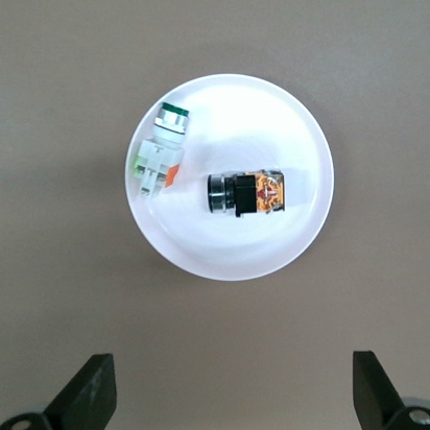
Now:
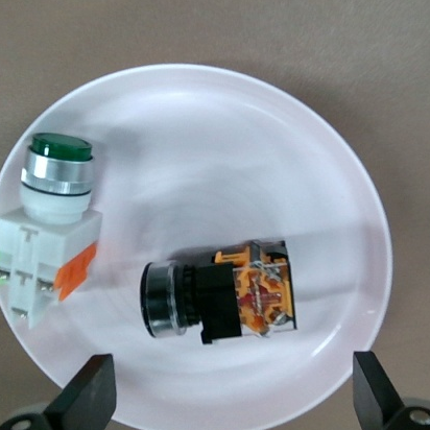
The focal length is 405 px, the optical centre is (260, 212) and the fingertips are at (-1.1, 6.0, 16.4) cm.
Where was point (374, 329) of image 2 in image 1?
[324, 216]
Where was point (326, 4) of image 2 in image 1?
[308, 53]
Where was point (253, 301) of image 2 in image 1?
[263, 194]
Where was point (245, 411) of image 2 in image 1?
[253, 267]
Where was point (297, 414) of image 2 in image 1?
[283, 264]
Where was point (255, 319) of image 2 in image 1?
[263, 205]
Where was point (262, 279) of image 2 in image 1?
[269, 183]
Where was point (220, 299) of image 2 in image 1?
[248, 189]
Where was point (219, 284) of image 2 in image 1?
[248, 183]
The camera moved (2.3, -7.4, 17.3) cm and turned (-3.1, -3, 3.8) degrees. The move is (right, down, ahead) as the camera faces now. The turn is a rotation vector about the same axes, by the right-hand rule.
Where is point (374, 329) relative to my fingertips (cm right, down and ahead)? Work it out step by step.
Same point in image 1: (324, 216)
Lens distortion: small
Corrected for the turn = (324, 216) rotated by (3.1, 3, -3.8) degrees = (345, 189)
Parallax in y = 189 − 329 = -140 px
Pixels from centre = 189 − 212 = -23 px
Depth = (focal length × move down − pixels from centre × move ahead) / parallax = (405 × (-7.4) − (-23) × 17.3) / (-140) = (-2997 − (-397.9)) / (-140) = -2599.1 / (-140) = 18.6 cm
Right of the camera = (x − centre x) × depth / focal length = (374 − 260) × 18.6 / 405 = 5.2 cm
Down from the camera = (y − centre y) × depth / focal length = (329 − 212) × 18.6 / 405 = 5.4 cm
Offset = (right, down, depth) − fingertips = (5.2, 5.4, 18.6) − (-1.1, 6.0, 16.4) = (6.3, -0.6, 2.2) cm
Between the fingers? no
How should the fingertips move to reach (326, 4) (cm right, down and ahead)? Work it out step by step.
Same point in image 1: (308, 53)
Lens distortion: small
Corrected for the turn = (308, 53) rotated by (3.1, 3, -3.8) degrees = (319, 22)
Parallax in y = 22 − 4 = 18 px
Pixels from centre = 22 − 212 = -190 px
Depth = (focal length × move down − pixels from centre × move ahead) / parallax = (405 × (-7.4) − (-190) × 17.3) / 18 = (-2997 − (-3287)) / 18 = 290 / 18 = 16.1 cm
Right of the camera = (x − centre x) × depth / focal length = (326 − 260) × 16.1 / 405 = 2.6 cm
Down from the camera = (y − centre y) × depth / focal length = (4 − 212) × 16.1 / 405 = -8.3 cm
Offset = (right, down, depth) − fingertips = (2.6, -8.3, 16.1) − (-1.1, 6.0, 16.4) = (3.7, -14.3, -0.3) cm
Between the fingers? no
